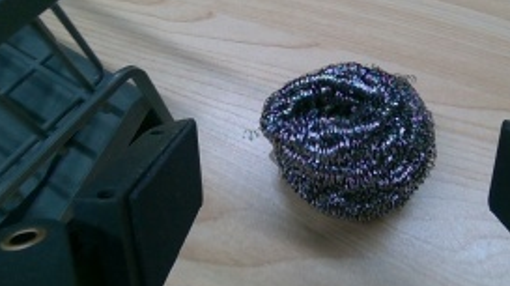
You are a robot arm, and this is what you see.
Query: What does the steel scourer measure across? Tell me briefly.
Result: Roughly 2.3in.
Query: Estimate how far from the lens the steel scourer is. Tell me briefly.
Result: It's 5.1in away.
